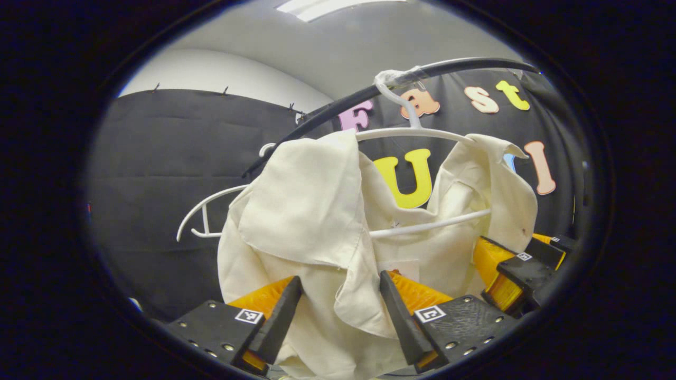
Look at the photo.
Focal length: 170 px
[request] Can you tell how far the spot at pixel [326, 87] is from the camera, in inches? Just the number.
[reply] 95.9
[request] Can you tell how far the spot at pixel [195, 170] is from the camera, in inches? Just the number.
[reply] 25.4
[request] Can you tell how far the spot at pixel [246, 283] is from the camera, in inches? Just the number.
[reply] 4.3
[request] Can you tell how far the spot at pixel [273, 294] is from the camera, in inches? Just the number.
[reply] 3.7
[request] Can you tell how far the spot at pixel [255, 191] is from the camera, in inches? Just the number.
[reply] 5.0
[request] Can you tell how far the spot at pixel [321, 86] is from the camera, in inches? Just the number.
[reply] 93.9
